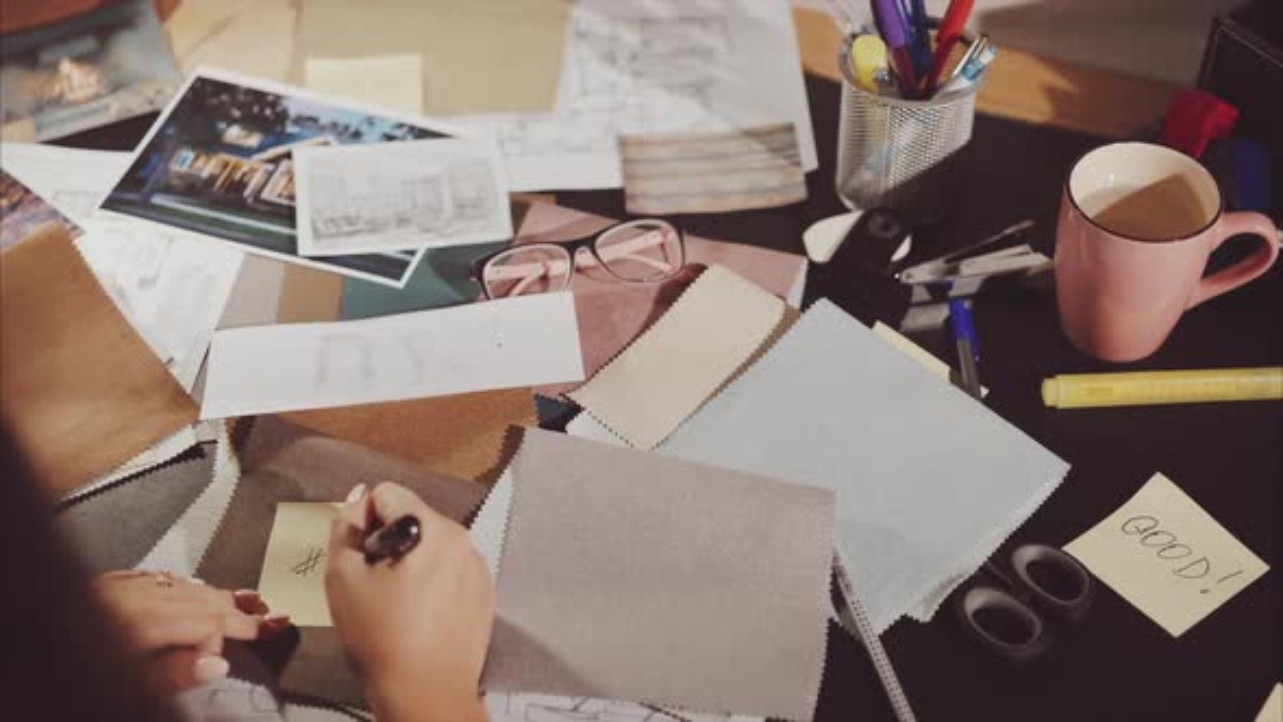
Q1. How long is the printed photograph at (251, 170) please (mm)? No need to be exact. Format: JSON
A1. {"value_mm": 207}

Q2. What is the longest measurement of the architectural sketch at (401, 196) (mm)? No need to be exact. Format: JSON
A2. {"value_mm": 136}

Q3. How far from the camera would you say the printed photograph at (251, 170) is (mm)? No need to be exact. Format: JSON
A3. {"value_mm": 1263}

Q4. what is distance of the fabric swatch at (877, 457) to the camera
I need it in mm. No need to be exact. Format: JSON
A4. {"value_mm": 1083}

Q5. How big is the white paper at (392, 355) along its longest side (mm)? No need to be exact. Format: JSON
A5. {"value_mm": 224}

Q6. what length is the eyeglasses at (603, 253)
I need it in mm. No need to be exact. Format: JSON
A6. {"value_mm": 134}

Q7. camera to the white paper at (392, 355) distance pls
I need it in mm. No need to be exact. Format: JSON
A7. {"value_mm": 1154}

